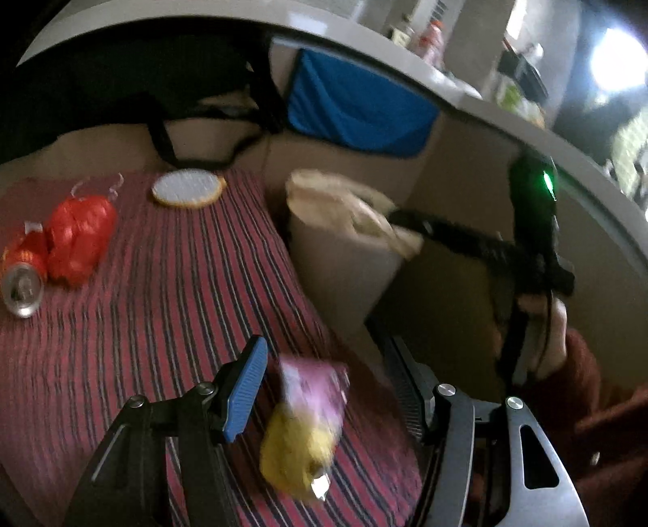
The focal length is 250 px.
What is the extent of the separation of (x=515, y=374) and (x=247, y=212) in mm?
383

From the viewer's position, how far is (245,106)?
348 mm

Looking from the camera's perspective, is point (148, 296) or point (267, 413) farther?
point (148, 296)

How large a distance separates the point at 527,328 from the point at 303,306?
0.718ft

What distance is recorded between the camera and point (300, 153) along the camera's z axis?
45.6 cm

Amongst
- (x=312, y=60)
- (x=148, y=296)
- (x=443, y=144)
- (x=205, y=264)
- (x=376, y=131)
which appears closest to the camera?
(x=148, y=296)

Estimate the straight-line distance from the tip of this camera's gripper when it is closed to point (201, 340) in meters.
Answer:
0.116

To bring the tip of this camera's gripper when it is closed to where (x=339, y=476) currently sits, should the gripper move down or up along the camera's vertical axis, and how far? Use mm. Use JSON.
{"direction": "down", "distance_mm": 111}

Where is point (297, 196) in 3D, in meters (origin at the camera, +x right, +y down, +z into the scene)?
(-0.039, -0.110, 0.344)

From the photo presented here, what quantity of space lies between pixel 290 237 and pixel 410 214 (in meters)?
0.266

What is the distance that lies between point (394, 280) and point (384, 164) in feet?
1.124

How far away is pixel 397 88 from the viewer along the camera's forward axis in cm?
39.8

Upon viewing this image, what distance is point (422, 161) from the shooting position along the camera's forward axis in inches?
22.74

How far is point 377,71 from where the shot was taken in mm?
369

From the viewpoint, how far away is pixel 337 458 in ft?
0.476

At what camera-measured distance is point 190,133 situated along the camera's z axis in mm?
342

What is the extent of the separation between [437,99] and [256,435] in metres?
0.692

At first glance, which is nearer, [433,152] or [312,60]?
[312,60]

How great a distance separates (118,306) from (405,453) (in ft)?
0.920

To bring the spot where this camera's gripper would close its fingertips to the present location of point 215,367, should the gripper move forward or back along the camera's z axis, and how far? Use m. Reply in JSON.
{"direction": "forward", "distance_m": 0.041}

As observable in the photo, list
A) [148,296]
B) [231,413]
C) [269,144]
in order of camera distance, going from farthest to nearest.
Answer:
[269,144], [148,296], [231,413]

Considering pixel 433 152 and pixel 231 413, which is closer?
pixel 231 413

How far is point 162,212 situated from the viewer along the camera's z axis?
27.6 cm

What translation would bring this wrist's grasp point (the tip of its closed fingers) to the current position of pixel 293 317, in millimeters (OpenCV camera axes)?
(-29, 7, 101)

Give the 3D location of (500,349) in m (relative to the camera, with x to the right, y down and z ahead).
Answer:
(0.167, 0.072, 0.186)

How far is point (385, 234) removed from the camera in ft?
1.219

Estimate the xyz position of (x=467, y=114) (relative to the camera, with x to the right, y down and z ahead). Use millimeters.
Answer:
(351, -390, 442)
